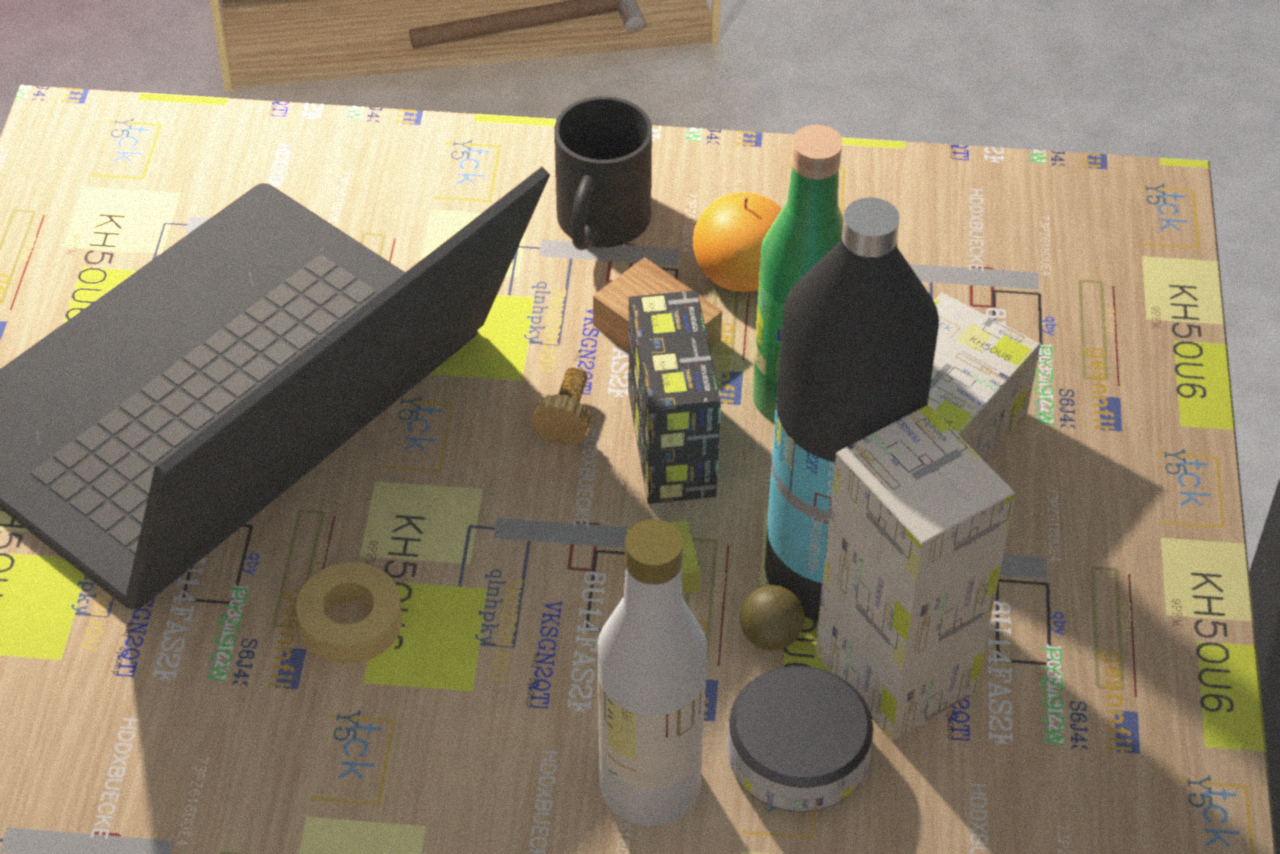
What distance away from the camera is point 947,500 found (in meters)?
1.322

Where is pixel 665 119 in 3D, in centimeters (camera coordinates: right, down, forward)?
(3.4, -40.5, 317.6)

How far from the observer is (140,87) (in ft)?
10.537

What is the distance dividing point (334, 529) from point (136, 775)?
21.2 centimetres

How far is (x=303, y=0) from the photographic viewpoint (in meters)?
3.304

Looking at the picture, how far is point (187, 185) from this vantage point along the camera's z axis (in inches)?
69.29

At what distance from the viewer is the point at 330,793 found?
4.672 feet

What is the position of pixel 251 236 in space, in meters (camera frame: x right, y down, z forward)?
(-0.275, -0.135, 1.709)

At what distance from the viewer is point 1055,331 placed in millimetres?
1670

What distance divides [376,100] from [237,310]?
1577 mm

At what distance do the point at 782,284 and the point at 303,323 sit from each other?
1.149 feet

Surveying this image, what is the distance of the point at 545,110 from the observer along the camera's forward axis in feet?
10.454

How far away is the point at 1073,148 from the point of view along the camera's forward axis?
314.4 centimetres

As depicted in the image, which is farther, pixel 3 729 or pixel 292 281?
pixel 292 281

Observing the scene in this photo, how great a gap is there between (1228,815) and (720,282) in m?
0.505

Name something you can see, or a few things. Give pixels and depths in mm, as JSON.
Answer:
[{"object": "box", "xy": [673, 396], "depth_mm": 1502}, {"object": "bolt", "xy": [564, 411], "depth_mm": 1573}]

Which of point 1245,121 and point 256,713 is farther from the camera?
point 1245,121
